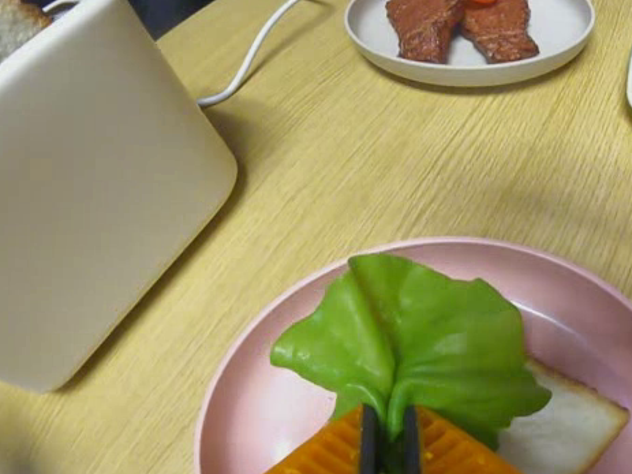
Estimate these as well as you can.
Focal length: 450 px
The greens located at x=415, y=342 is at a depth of 0.149m.
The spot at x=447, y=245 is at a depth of 0.196m.
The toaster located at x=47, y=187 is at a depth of 0.181m.
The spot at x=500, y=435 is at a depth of 0.148m.
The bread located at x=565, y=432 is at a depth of 0.140m.
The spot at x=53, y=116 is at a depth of 0.166m.
